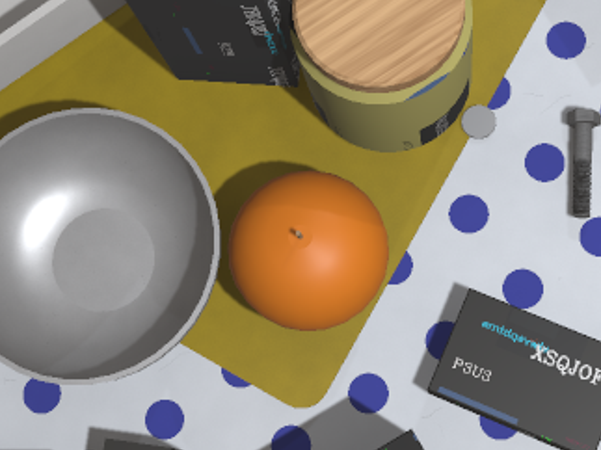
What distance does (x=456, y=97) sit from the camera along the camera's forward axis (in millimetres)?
769

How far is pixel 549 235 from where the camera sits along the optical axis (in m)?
0.798

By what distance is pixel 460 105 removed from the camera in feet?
2.605

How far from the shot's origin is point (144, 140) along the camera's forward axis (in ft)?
2.611

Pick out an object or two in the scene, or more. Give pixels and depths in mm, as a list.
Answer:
- coin (479,121): 811 mm

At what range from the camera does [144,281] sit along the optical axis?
812 mm
